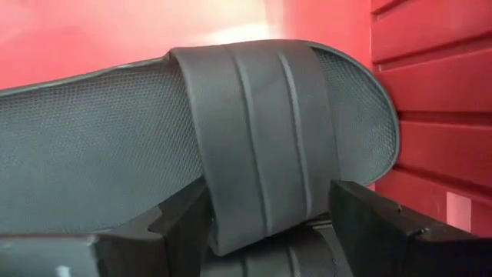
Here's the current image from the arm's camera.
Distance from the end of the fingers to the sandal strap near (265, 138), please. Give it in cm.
2 cm
